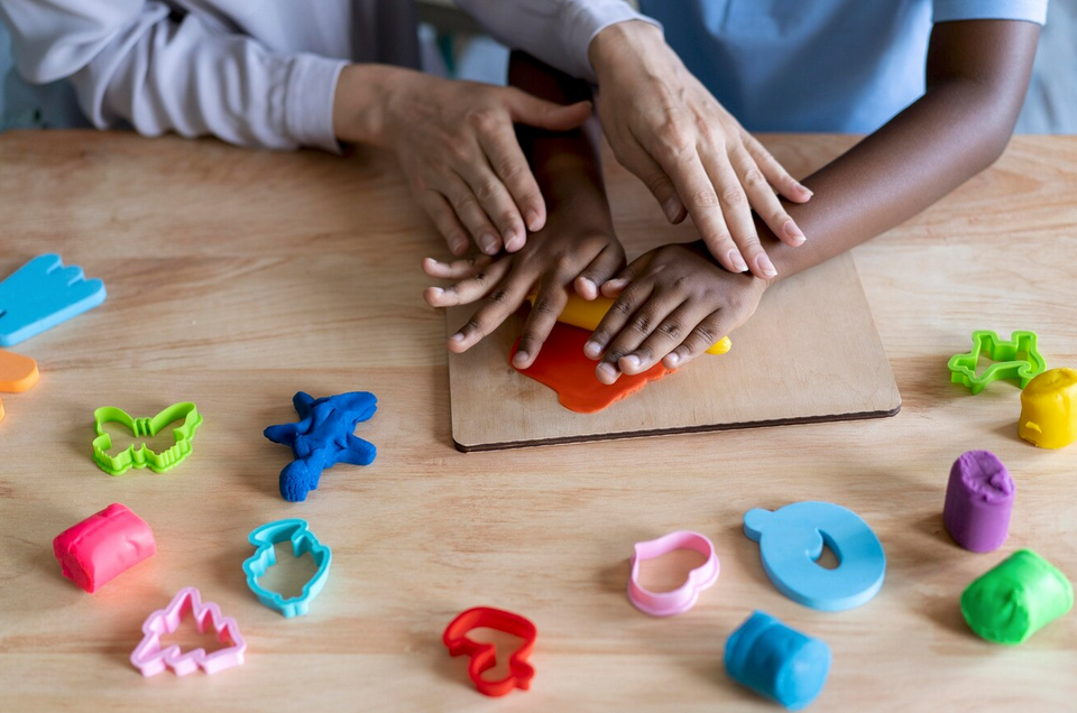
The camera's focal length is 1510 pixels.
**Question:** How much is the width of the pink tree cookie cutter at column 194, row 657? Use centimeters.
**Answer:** 5.1

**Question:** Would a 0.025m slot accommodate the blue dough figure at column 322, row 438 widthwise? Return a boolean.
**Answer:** False

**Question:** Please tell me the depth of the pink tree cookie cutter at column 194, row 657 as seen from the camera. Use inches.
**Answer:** 29.1

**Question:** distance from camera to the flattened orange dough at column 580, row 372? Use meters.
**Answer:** 0.876

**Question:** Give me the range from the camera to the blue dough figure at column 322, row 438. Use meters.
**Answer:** 0.826

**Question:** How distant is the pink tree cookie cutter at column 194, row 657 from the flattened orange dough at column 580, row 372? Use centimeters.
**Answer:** 27.3

